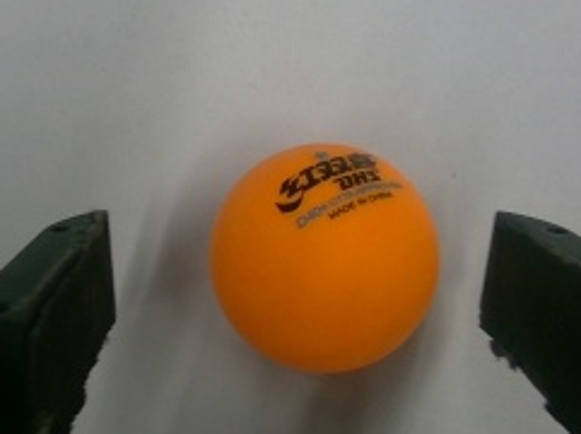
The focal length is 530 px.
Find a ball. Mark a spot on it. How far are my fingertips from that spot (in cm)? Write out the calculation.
Where the fingertips would meet: at (297, 244), depth ≈ 11.4 cm
Ball: at (326, 261), depth ≈ 8.1 cm
Forward = object depth - fingertip depth = 8.1 - 11.4 = -3.3 cm
Right of the fingertips ≈ 0.2 cm
Down from the fingertips ≈ 0.0 cm
Total distance = √(forward² + right² + down²) = √((-3.3)² + 0.2² + 0.0²) = 3.3 cm
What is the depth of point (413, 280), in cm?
8.6
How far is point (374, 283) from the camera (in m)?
0.08
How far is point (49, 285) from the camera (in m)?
0.07
